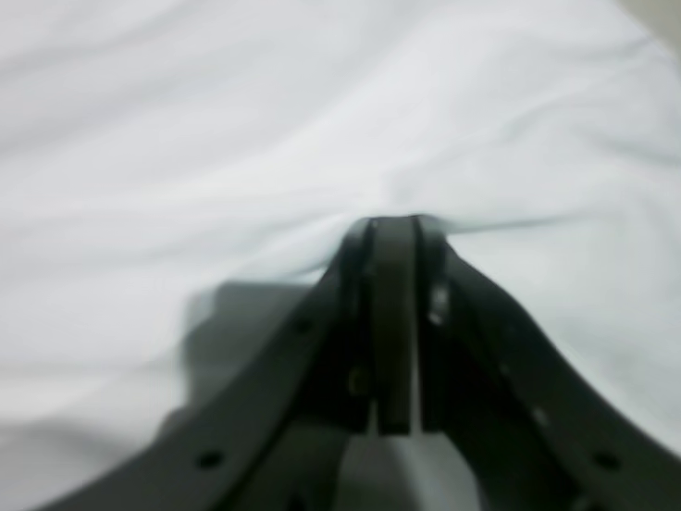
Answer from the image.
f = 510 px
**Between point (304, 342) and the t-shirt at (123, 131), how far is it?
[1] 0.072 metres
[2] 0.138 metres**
[1] 0.072 metres

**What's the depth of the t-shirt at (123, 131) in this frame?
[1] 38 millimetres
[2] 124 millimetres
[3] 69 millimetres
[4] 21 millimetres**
[2] 124 millimetres

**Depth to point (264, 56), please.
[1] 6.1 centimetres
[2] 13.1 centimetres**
[2] 13.1 centimetres

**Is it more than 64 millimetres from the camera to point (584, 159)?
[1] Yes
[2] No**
[1] Yes

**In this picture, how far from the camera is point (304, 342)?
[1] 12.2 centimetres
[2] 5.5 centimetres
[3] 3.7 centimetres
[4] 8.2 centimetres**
[4] 8.2 centimetres

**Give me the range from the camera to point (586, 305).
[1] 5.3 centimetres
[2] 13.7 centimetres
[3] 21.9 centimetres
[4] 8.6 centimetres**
[2] 13.7 centimetres

